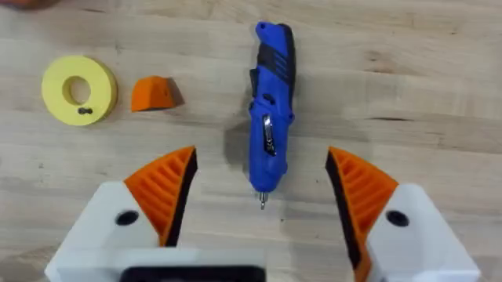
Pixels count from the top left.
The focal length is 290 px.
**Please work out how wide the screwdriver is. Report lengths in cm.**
I'd say 5.4 centimeters.

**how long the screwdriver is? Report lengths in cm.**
20.2 centimeters or so.

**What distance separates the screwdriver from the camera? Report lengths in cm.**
I'd say 33.9 centimeters.

